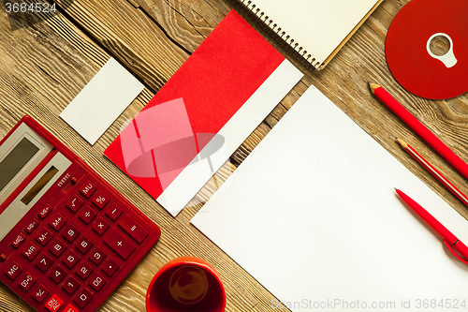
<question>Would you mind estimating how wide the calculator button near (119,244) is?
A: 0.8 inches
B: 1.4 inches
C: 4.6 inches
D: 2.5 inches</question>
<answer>A</answer>
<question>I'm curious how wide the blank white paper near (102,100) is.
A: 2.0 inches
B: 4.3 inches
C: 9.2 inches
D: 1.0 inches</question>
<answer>A</answer>
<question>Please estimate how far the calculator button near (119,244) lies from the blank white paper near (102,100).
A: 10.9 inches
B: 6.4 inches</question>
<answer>B</answer>
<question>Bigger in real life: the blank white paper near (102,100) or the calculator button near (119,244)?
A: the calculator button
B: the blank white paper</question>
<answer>B</answer>
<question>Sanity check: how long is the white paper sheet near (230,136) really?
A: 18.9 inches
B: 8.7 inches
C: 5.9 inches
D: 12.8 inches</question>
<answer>B</answer>
